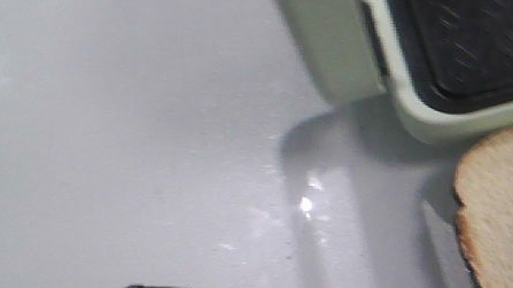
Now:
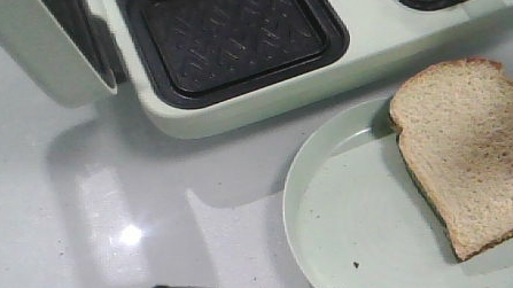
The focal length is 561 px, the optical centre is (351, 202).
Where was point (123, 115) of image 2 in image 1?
[362, 110]
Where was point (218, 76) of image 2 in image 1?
[488, 76]
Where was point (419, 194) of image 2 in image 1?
out of view
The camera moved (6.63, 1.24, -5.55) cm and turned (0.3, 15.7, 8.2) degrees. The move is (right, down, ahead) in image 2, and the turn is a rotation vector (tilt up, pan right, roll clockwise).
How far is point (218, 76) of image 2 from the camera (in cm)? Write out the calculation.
Same point in image 1: (488, 76)
Lens distortion: small
Without the rotation = (488, 76) rotated by (-0.3, -15.7, -8.2) degrees = (314, 75)
Parallax in x = 314 - 218 = 96 px
Pixels from centre = 314 - 351 = -37 px
Depth = (focal length * move right - pixels from centre * move ahead) / parallax = (561 * 6.63 - (-37) * (-5.55)) / 96 = (3719.43 - 205.35) / 96 = 3514.08 / 96 = 36.6 cm
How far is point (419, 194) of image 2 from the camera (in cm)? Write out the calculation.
Same point in image 1: out of view, so can't triangulate
Depth ≈ 40.0 cm
